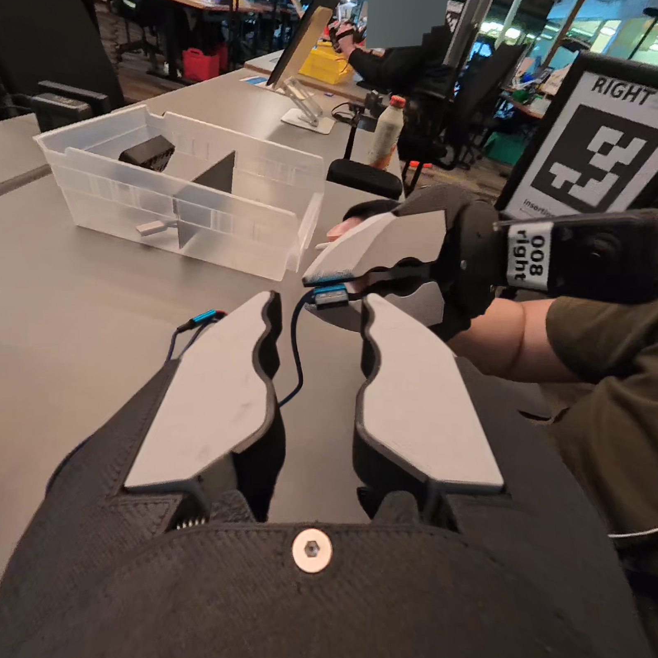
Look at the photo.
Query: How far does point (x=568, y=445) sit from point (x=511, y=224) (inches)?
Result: Approximately 9.4 inches
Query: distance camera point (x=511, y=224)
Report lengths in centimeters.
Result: Approximately 21.5 centimeters
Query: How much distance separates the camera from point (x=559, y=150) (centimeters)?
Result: Approximately 63.9 centimeters
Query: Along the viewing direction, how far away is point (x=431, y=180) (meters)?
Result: Approximately 3.272 meters
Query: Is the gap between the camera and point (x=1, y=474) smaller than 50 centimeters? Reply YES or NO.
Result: YES
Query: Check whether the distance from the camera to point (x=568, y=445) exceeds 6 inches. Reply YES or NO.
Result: YES
